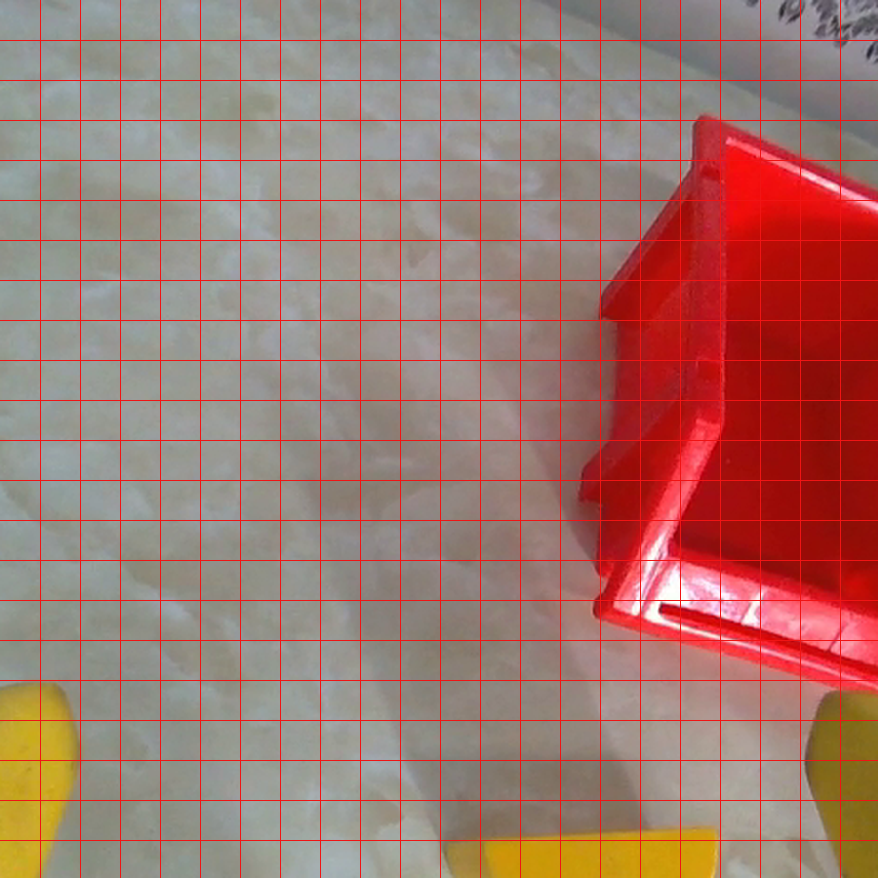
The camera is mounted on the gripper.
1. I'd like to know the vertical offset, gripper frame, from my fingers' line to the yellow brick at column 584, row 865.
Down: 9.3 cm
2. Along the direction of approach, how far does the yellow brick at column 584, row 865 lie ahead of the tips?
Approximately 4.6 cm
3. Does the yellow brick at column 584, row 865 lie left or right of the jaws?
Right
